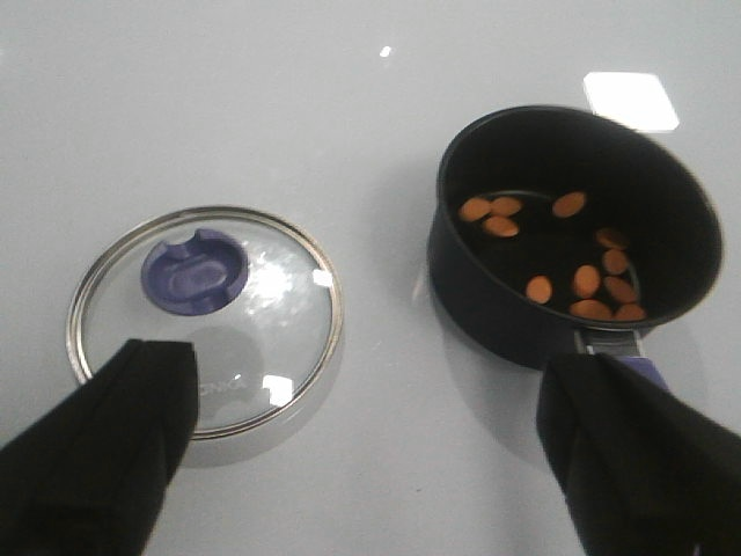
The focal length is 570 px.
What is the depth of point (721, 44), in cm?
60.7
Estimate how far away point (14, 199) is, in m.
0.42
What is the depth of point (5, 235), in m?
0.40
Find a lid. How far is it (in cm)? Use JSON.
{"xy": [229, 280], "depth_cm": 33.5}
